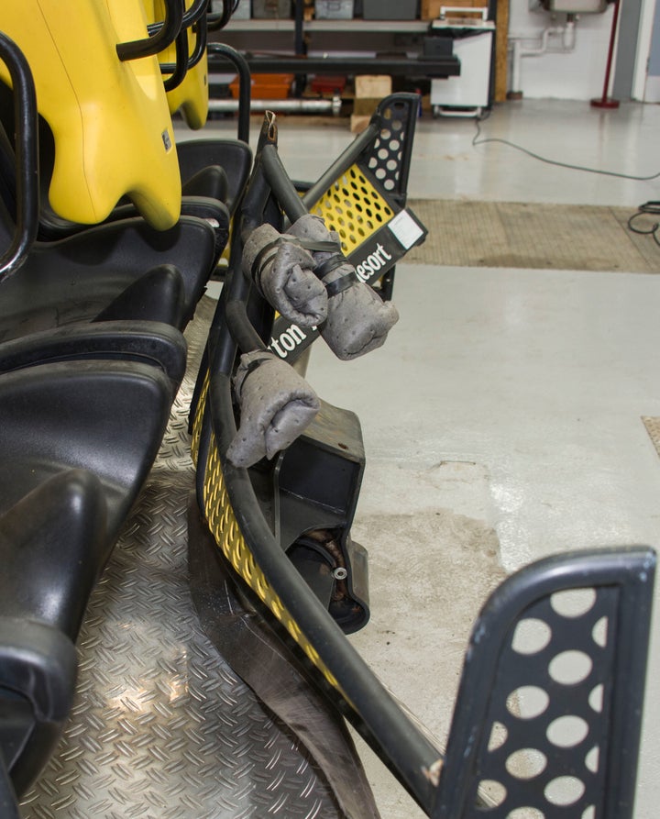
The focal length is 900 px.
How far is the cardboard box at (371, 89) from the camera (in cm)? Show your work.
Opposite edges: (354, 87), (392, 87)
Physical span ~ 22.2 cm
Span in the image = 392 - 354 = 38 px
Depth = focal length * physical span / span in the image = 900 * 22.2 / 38 = 525.8 cm
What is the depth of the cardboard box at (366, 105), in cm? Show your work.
Opposite edges: (354, 98), (384, 97)
Physical span ~ 17.9 cm
Span in the image = sqrt((384 - 354)**2 + (98 - 97)**2) = 30 px
Depth = focal length * physical span / span in the image = 900 * 17.9 / 30 = 537.0 cm
